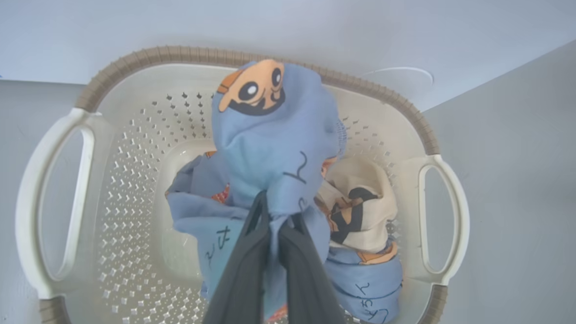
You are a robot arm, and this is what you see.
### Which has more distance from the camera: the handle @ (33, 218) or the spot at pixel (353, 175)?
The spot at pixel (353, 175)

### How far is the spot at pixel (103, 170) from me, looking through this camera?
16.1 cm

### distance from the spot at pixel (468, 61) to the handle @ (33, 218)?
33.3 cm

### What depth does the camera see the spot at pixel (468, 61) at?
21.3 cm

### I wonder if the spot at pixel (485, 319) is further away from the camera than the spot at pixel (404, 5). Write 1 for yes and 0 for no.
1

